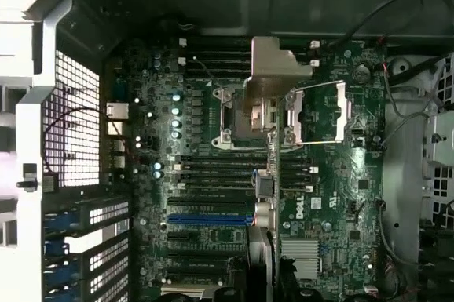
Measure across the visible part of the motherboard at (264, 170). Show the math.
True span ≈ 29.4 cm
Edge pixels: (122, 170), (382, 170)
Span in the image = 382 - 122 = 260 px
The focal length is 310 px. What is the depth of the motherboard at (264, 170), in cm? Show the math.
Distance from the camera = focal length × true span / span in the image = 310 × 29.4 / 260 = 35.1 cm
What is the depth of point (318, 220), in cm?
35.2
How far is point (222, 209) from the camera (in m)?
0.35
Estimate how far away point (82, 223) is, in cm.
25.1
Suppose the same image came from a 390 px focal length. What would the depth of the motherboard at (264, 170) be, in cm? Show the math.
Distance from the camera = focal length × true span / span in the image = 390 × 29.4 / 260 = 44.1 cm
